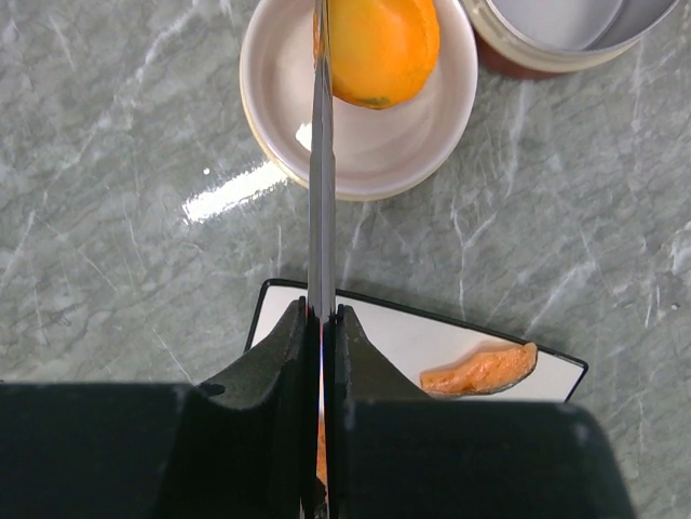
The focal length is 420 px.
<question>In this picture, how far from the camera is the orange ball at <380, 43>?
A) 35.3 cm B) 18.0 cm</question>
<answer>B</answer>
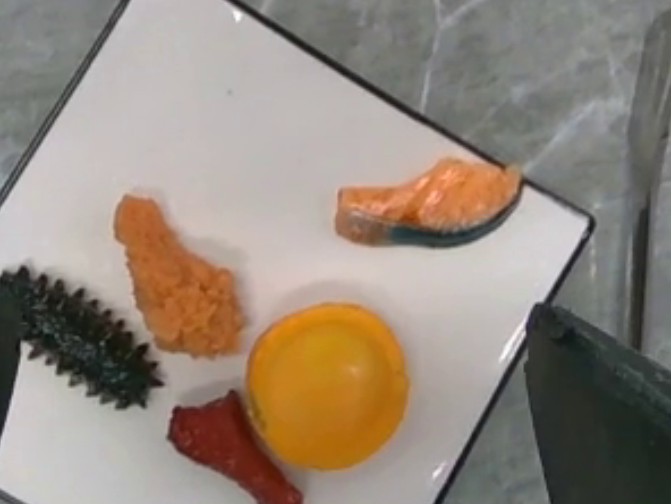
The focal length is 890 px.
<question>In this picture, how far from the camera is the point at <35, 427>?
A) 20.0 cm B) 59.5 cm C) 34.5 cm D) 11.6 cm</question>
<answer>C</answer>
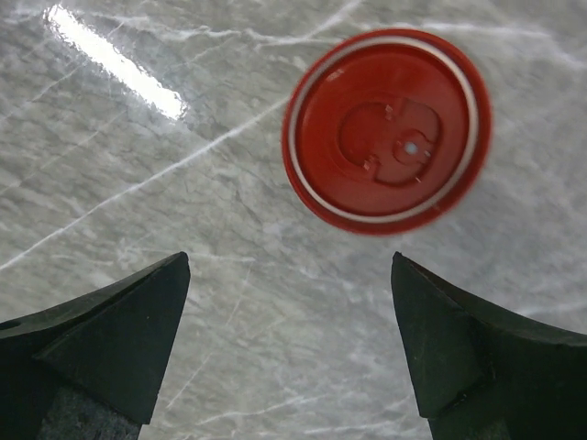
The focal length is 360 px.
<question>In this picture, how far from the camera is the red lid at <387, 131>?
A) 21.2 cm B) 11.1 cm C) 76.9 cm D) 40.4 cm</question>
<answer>A</answer>
